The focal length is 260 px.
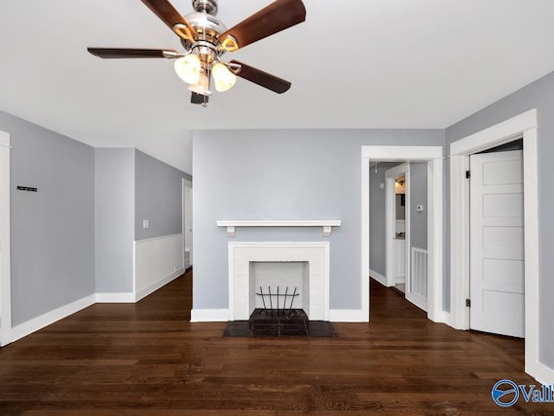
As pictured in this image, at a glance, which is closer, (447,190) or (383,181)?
(447,190)

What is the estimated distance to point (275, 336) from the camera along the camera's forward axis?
2780mm

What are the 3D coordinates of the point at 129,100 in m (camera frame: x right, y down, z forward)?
(-1.35, -0.98, 2.42)

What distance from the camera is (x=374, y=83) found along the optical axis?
207 cm

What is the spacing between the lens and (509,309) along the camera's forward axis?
273 centimetres

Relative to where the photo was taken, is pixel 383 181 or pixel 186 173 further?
pixel 186 173

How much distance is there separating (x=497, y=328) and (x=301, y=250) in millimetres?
2248

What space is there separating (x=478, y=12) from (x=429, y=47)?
30 centimetres

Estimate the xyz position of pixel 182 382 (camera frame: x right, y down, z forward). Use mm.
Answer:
(-733, 1356, 2062)

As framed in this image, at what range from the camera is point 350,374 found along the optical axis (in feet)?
6.99

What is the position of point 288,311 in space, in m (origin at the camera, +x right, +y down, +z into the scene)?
(0.15, 1.34, 3.41)

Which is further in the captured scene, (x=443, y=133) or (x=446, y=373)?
(x=443, y=133)

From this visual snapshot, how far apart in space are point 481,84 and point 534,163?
0.75 metres

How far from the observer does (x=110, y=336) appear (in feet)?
9.34

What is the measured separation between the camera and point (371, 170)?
5117 mm

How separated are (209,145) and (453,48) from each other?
2504mm

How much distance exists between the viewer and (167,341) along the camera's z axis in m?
2.73

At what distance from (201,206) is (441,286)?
3069mm

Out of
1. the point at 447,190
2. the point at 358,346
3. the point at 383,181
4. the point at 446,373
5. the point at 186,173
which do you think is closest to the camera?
the point at 446,373

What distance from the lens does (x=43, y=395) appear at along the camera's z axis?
6.39 feet

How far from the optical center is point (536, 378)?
6.68 ft

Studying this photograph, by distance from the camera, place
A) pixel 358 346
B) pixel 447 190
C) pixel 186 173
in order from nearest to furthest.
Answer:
1. pixel 358 346
2. pixel 447 190
3. pixel 186 173

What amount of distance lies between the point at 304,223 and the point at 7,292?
311cm
